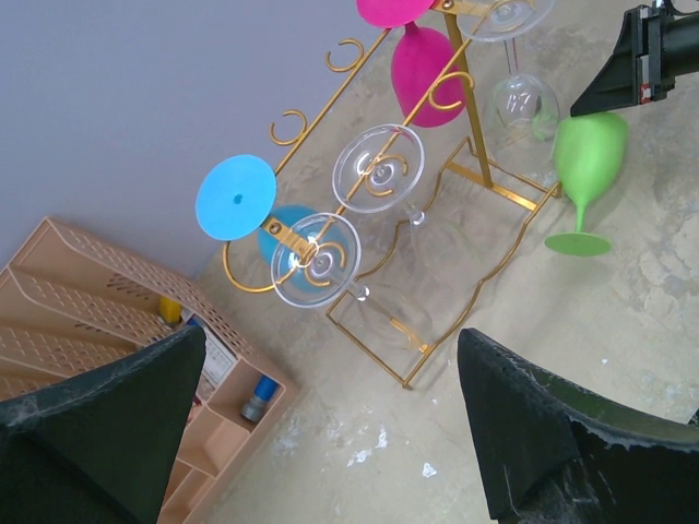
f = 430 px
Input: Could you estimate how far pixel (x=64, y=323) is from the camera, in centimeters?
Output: From the viewpoint of this photo, pixel (x=64, y=323) is 64.4cm away.
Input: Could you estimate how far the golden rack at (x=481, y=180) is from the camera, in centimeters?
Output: From the viewpoint of this photo, the golden rack at (x=481, y=180) is 59.7cm away.
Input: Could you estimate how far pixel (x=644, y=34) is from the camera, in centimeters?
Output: From the viewpoint of this photo, pixel (x=644, y=34) is 43.9cm away.
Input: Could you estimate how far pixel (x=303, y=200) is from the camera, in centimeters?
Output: From the viewpoint of this photo, pixel (x=303, y=200) is 75.5cm away.
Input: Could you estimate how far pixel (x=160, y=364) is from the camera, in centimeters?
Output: From the viewpoint of this photo, pixel (x=160, y=364) is 11.2cm away.
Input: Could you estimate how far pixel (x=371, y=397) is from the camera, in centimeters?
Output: From the viewpoint of this photo, pixel (x=371, y=397) is 59.2cm away.
